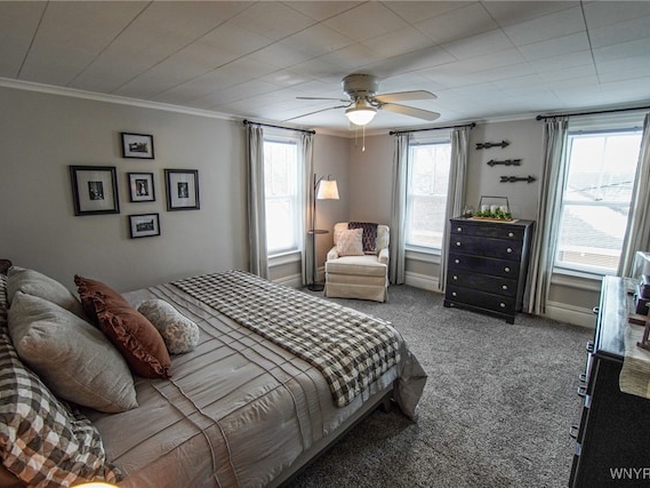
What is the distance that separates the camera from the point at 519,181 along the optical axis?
4025mm

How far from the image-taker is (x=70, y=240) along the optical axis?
281 centimetres

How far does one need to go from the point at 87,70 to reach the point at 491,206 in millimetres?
4281

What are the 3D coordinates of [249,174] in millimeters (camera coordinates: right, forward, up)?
(-934, 4026, 859)

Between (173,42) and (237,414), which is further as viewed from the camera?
(173,42)

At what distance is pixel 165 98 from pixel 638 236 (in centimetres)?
470

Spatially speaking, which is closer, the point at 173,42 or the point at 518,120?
the point at 173,42

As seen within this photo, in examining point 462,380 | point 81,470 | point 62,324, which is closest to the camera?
point 81,470

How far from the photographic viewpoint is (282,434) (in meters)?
1.50

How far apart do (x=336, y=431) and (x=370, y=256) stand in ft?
10.0

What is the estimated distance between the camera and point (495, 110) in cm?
363

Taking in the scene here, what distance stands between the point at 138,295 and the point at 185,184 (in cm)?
137

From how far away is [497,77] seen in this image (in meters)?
2.44

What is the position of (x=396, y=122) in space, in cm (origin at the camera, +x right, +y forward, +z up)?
(96, 444, 162)

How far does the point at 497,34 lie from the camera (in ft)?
5.66

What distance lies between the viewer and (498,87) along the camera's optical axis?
271 centimetres

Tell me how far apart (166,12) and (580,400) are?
139 inches

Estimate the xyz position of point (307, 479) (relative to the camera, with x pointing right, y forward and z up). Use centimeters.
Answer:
(-10, 178, -128)

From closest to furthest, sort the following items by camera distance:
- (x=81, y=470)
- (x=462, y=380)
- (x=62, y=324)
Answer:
(x=81, y=470) < (x=62, y=324) < (x=462, y=380)

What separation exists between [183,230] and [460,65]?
9.86 feet

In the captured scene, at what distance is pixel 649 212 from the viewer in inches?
127

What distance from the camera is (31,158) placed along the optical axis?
2.55 m
